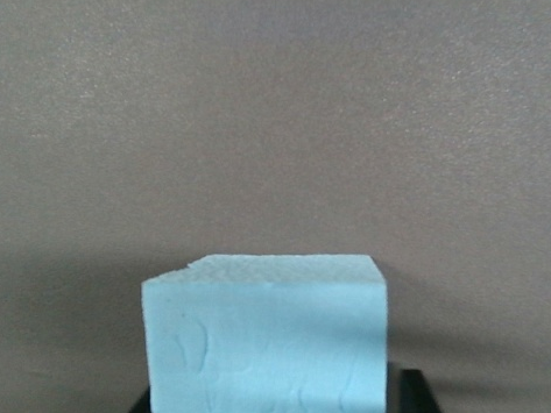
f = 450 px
Judging by eye, the blue block near (x=265, y=377) is 0.103 m from the camera.
Of the point at (x=309, y=305) and the point at (x=50, y=45), the camera is farther from the point at (x=50, y=45).
In the real scene, the point at (x=50, y=45) and the blue block near (x=265, y=377) are separated by 0.145 m, point to point.
From the viewpoint of this photo, the point at (x=246, y=371) is 0.103 m away.
In camera coordinates, the point at (x=1, y=168) has a depth of 0.177 m.
In this image, the depth of the point at (x=535, y=94) is roughly 0.154 m.
